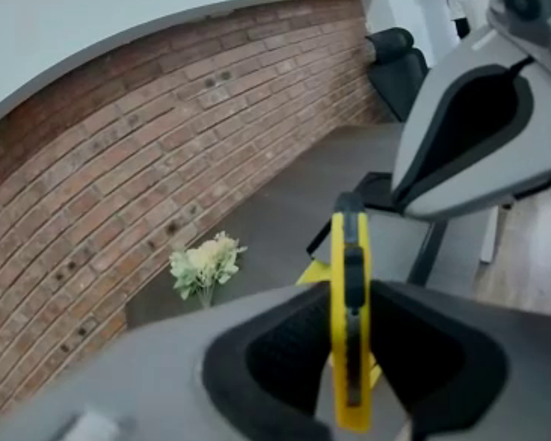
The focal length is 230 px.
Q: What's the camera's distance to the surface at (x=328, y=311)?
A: about 11.0 centimetres
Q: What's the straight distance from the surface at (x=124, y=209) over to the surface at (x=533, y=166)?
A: about 87.4 centimetres
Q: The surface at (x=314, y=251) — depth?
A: about 42.9 centimetres
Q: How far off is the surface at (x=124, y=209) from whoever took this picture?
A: about 70.5 centimetres
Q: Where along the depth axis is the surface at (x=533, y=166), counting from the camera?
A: about 5.1 centimetres
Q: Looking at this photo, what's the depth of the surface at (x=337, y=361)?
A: about 11.4 centimetres
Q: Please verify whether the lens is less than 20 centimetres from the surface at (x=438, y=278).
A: no
